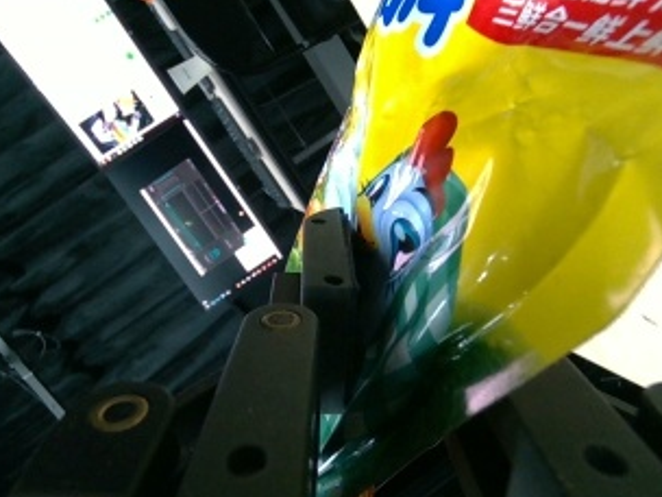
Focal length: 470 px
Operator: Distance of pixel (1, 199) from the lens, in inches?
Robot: 84.8 inches, roughly.
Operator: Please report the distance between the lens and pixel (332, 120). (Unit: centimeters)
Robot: I'd estimate 183.6 centimeters.
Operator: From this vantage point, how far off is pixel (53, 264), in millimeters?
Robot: About 2230 millimeters from the camera.
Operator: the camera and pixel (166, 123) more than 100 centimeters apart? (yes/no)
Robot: Yes
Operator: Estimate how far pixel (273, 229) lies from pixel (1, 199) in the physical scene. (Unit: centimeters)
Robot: Just about 131.5 centimeters.
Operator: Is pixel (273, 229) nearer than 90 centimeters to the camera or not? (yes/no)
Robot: No
